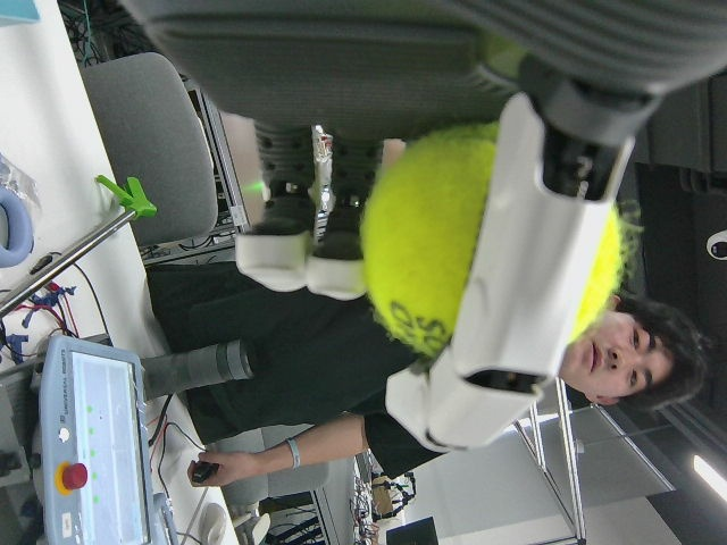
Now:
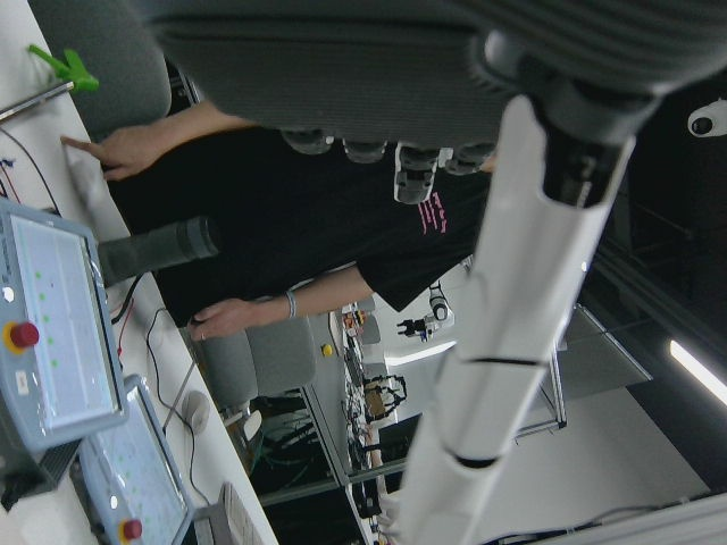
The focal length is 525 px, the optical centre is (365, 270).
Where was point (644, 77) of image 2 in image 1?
on the gripper
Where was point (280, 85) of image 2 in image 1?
on the gripper
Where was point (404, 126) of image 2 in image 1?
on the gripper
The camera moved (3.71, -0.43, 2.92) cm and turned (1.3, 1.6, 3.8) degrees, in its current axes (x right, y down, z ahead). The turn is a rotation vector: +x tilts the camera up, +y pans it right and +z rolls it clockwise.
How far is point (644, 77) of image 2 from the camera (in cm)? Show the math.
Same point in image 1: it moves with the camera, so can't triangulate
Estimated depth ≈ 6.1 cm
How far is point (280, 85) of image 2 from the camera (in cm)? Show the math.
Same point in image 1: it moves with the camera, so can't triangulate
Estimated depth ≈ 8.8 cm
